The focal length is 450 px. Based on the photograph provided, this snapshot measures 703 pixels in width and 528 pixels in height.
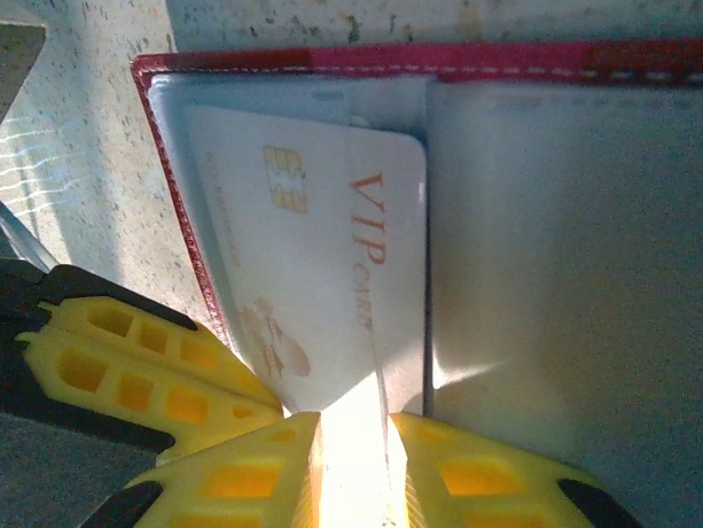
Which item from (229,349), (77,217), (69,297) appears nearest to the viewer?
(69,297)

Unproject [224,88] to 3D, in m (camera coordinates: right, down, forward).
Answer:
(-0.023, -0.032, 0.082)

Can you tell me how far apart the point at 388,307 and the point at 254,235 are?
3.5 centimetres

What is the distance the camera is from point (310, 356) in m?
0.102

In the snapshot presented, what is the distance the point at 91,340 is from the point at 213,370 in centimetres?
3.1

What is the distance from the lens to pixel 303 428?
0.263 feet

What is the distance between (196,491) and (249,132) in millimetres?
59

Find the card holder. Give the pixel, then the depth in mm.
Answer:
[578, 274], 56 mm

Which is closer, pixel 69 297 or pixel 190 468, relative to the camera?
pixel 190 468

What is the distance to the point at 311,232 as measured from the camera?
0.083 meters

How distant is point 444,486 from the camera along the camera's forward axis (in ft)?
0.202

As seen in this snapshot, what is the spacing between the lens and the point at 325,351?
9.7cm

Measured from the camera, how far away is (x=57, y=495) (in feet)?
0.281

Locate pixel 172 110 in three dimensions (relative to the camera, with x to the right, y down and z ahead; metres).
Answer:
(-0.039, -0.033, 0.096)

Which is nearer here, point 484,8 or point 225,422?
point 484,8

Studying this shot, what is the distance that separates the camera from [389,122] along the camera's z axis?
2.45 inches

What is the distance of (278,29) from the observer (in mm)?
78

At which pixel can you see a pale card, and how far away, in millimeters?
(326, 251), 82 millimeters

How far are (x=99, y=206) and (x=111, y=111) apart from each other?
0.075 metres
